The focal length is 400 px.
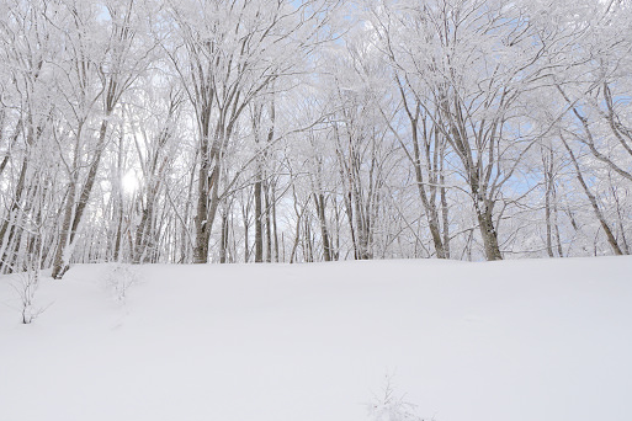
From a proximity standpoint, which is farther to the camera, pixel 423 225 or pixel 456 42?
pixel 423 225

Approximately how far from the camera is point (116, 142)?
37.5ft

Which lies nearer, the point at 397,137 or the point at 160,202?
the point at 397,137

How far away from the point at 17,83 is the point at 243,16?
19.9 feet

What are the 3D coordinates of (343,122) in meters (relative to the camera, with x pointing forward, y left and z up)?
(14.08, -0.76, 3.10)

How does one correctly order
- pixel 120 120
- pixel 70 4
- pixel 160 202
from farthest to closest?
pixel 160 202
pixel 120 120
pixel 70 4

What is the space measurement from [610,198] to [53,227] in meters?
21.0

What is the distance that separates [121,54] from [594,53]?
12.1 metres

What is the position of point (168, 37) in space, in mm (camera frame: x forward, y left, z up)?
(9938, 4092, 4774)

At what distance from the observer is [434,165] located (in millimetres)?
13126

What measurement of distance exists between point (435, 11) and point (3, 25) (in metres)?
11.3

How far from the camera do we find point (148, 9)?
366 inches

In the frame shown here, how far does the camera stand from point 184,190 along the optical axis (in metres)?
15.2

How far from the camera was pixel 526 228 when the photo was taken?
18.5 m

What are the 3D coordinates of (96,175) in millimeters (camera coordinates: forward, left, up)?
(9056, 5582, 872)

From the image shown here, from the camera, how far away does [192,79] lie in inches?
407

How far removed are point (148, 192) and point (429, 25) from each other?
359 inches

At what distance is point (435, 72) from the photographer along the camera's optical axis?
11.0 metres

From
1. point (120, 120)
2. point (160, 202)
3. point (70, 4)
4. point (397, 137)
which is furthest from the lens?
point (160, 202)

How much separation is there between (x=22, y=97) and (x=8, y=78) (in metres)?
0.61

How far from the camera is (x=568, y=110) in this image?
1204cm

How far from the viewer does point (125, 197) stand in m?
16.6

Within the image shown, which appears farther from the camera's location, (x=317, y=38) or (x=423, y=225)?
(x=423, y=225)
